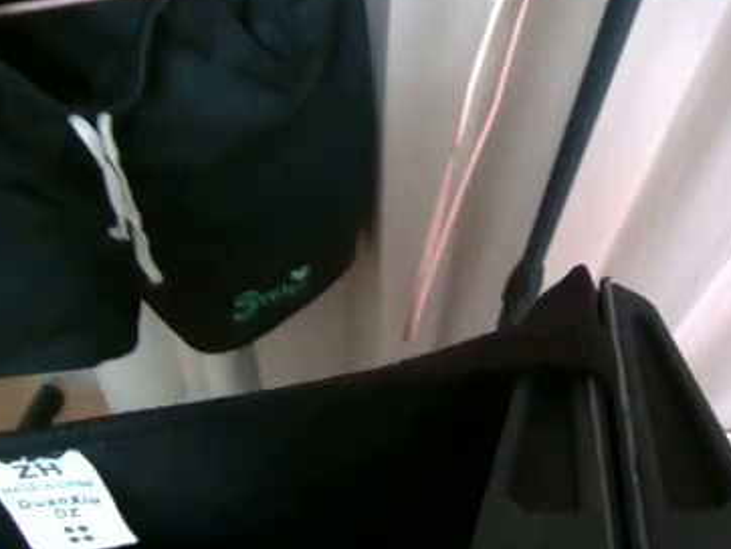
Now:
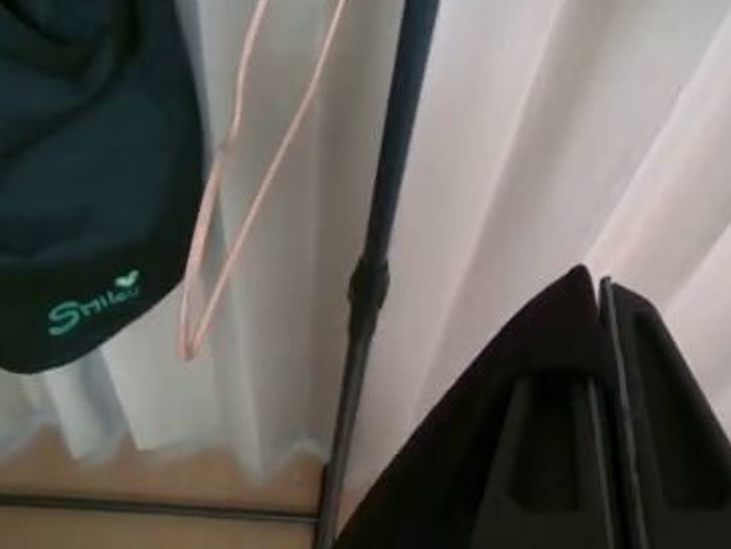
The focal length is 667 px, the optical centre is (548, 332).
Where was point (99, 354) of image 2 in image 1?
[254, 342]
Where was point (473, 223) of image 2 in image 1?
[608, 235]
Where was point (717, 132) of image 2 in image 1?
out of view
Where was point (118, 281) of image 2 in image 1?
[292, 274]
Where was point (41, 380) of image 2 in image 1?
[200, 365]
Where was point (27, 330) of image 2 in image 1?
[217, 313]
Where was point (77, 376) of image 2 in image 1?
[234, 361]
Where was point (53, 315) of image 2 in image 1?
[237, 302]
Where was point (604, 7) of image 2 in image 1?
out of view
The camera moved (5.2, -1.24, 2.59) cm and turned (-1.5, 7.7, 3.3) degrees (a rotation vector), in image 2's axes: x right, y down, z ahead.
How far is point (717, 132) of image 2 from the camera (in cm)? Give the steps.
Match in image 1: out of view, so can't triangulate
Estimated depth ≈ 74.0 cm
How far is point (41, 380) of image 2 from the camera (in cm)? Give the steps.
Match in image 1: (200, 365)
Lens distortion: too large to triangulate
Estimated depth ≈ 98.6 cm
